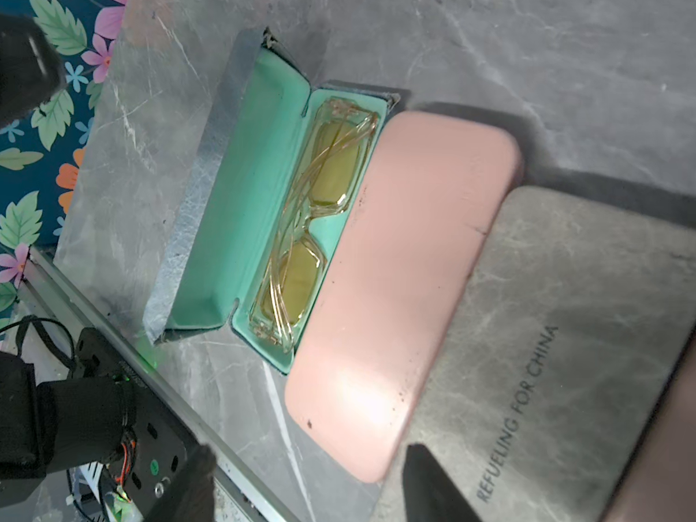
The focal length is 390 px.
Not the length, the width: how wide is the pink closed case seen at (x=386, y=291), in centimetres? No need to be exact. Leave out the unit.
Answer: 6
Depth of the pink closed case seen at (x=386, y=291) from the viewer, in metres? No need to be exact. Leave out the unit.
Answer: 0.18
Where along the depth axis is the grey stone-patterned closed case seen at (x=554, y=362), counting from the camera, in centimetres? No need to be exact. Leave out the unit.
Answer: 14
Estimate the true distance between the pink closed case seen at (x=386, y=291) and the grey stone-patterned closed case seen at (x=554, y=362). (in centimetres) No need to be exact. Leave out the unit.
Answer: 7
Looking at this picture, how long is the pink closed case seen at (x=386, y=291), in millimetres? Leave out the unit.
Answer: 158
